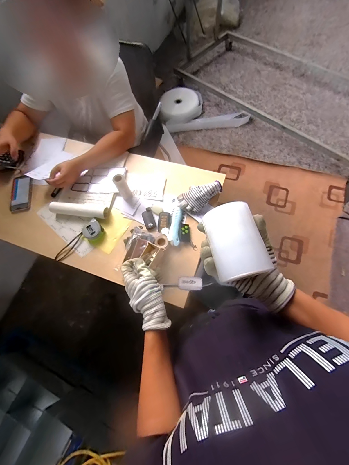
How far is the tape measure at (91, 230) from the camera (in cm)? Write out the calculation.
Opposite edges: (87, 224), (102, 240)
Real size across the line of sight ≈ 7.8 cm
Size in pixels = √((102 − 87)² + (240 − 224)²) = 22 px
Focal length ≈ 200 px
Distance from the camera = focal length × real size / size in pixels = 200 × 7.8 / 22 = 70.9 cm
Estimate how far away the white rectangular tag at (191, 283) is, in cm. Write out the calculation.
Opposite edges: (177, 283), (202, 283)
Real size across the line of sight ≈ 6.8 cm
Size in pixels = 202 − 177 = 25 px
Distance from the camera = focal length × real size / size in pixels = 200 × 6.8 / 25 = 54.4 cm
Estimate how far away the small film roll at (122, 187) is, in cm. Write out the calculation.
Opposite edges: (116, 174), (129, 199)
Real size across the line of sight ≈ 9.9 cm
Size in pixels = √((129 − 116)² + (199 − 174)²) = 28 px
Distance from the camera = focal length × real size / size in pixels = 200 × 9.9 / 28 = 70.7 cm
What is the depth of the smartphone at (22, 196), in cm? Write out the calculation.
Opposite edges: (22, 175), (19, 212)
Real size across the line of sight ≈ 14.5 cm
Size in pixels = √((22 − 19)² + (212 − 175)²) = 37 px
Distance from the camera = focal length × real size / size in pixels = 200 × 14.5 / 37 = 78.4 cm
